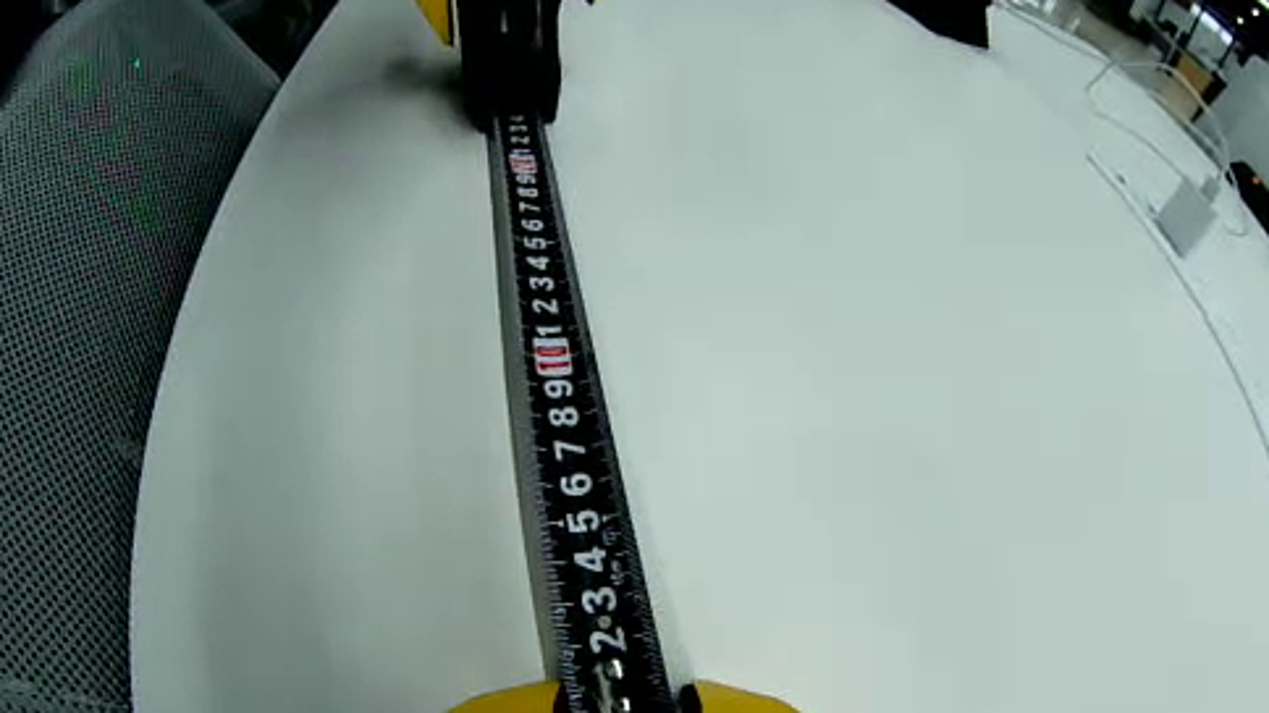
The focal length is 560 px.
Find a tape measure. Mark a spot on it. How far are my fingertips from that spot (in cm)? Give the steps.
Where the fingertips would meet: pixel (643, 661), depth: about 12.5 cm
Tape measure: pixel (601, 640), depth: about 11.9 cm
Forward = object depth - fingertip depth = 11.9 - 12.5 = -0.6 cm
Right of the fingertips: about -1.0 cm
Down from the fingertips: about -0.9 cm
Total distance = sqrt(forward^2 + right^2 + down^2) = sqrt((-0.6)^2 + (-1.0)^2 + (-0.9)^2) = 1.5 cm
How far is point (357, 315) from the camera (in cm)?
18.0
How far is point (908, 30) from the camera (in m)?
0.33
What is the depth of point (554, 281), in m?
0.18
